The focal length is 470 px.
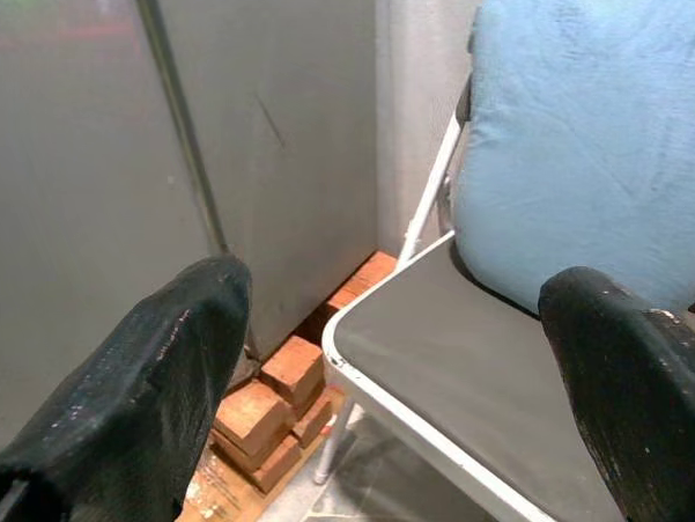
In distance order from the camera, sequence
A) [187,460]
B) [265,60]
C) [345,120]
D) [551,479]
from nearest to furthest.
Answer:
[187,460], [551,479], [265,60], [345,120]

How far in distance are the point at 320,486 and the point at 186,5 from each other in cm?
79.0

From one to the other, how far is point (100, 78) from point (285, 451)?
0.67 metres

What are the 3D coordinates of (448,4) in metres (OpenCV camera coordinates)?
(0.158, -0.403, 0.723)

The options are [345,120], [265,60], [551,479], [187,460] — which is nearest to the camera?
[187,460]

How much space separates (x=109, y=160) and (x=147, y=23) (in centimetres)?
14.1

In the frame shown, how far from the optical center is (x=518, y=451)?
45.2cm

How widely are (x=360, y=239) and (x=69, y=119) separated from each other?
0.60 m

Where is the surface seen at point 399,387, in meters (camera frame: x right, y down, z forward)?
(0.058, 0.141, 0.521)

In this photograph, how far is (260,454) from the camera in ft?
2.63

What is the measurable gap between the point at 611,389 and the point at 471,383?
1.530ft

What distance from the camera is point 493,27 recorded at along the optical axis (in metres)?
0.57

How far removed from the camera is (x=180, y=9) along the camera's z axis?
1.563 feet

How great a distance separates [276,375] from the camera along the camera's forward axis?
814 millimetres

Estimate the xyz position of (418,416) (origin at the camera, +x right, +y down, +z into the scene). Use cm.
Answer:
(7.5, 16.5, 49.5)

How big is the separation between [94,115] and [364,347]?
385 mm

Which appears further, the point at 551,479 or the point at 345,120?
the point at 345,120

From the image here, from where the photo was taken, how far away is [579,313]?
8.6 cm

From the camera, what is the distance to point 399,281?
2.196ft

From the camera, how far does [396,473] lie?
2.850 feet

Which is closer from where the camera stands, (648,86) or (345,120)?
(648,86)

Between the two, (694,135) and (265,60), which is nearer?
(694,135)

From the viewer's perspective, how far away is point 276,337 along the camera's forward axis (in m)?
0.83
